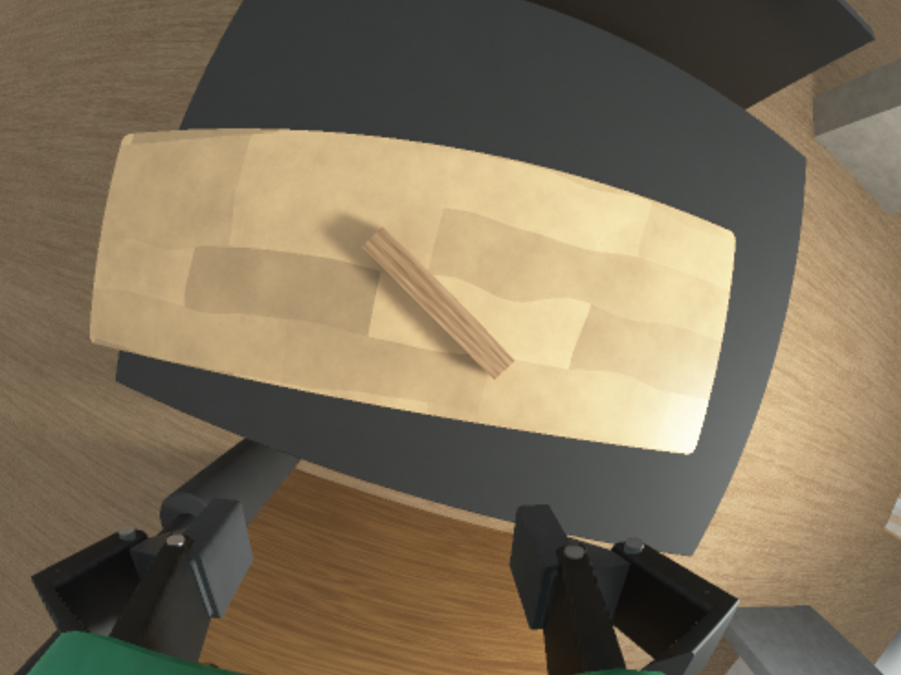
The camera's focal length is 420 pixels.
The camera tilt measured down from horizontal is 85°.
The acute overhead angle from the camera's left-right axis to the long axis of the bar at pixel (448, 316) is 46°.
